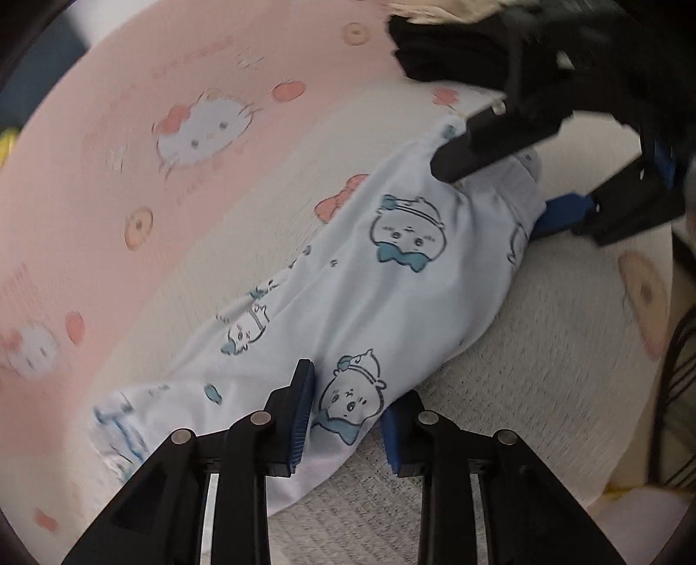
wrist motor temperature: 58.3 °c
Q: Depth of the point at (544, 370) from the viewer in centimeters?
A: 11.1
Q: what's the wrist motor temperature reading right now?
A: the wrist motor is reading 58.3 °c.
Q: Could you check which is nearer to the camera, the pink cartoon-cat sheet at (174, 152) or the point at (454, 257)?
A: point at (454, 257)
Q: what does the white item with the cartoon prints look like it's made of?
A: soft, stretchy fabric
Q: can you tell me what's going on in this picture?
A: two black grippers are handling a white piece of clothing or cloth with cartoon characters on it, over a pink and cream sheet printed with cartoon cats.
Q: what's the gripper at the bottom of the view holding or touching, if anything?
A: it has its fingers around part of a white printed cloth item.
